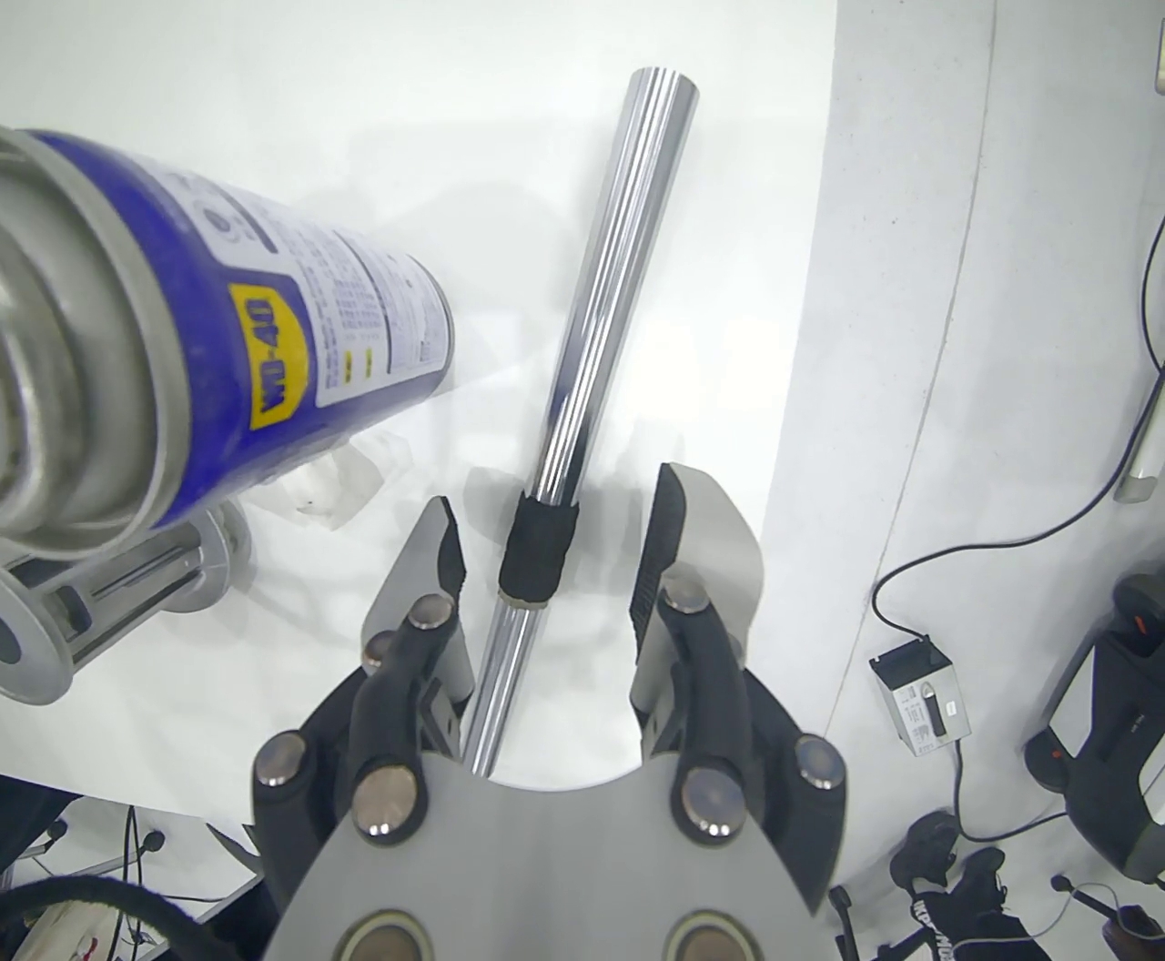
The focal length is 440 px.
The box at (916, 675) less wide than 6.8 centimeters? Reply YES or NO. NO
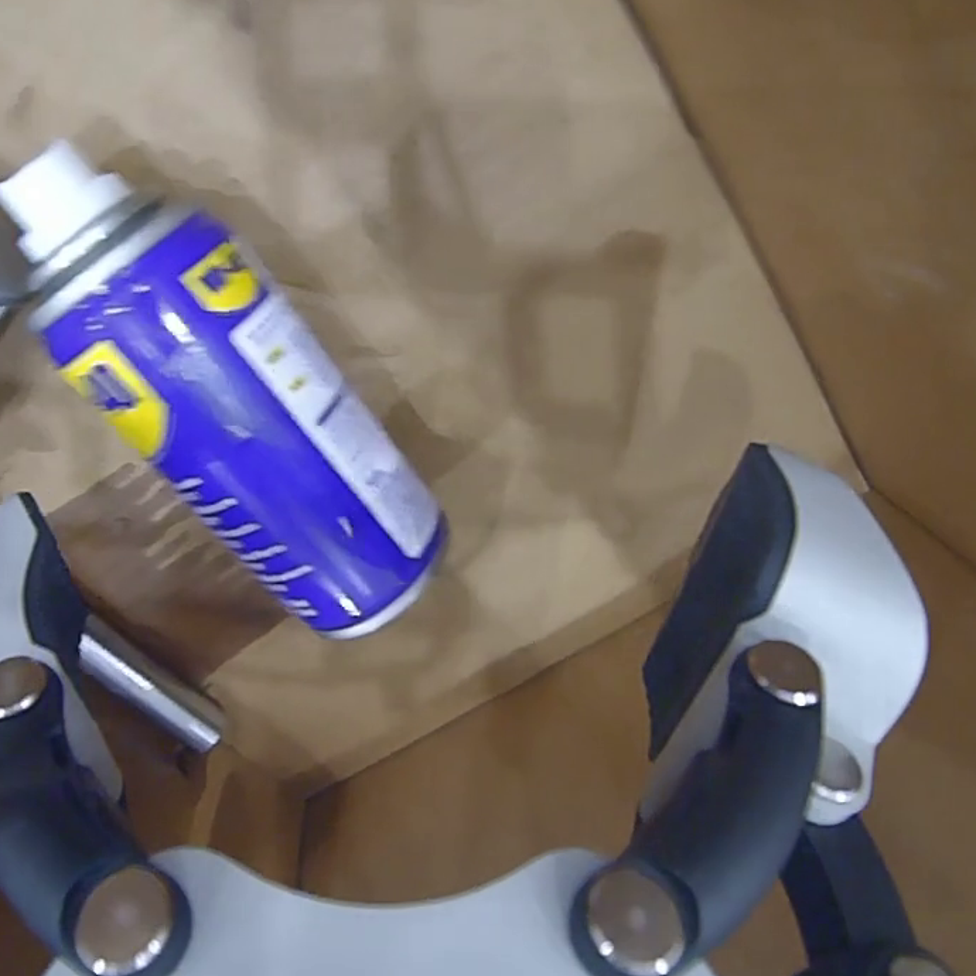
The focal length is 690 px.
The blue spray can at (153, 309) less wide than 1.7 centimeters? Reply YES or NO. NO
